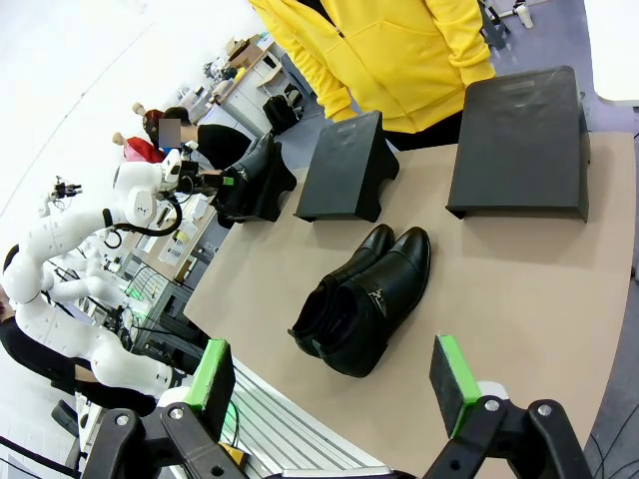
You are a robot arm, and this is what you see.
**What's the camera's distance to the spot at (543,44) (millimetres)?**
approximately 1852 millimetres

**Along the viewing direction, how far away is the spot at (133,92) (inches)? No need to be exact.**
approximately 162 inches

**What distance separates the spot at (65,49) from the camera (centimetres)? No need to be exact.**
approximately 340 centimetres

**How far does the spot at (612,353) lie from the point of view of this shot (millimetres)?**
approximately 309 millimetres

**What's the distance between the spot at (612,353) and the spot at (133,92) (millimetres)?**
approximately 5255 millimetres

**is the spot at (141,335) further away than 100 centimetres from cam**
yes

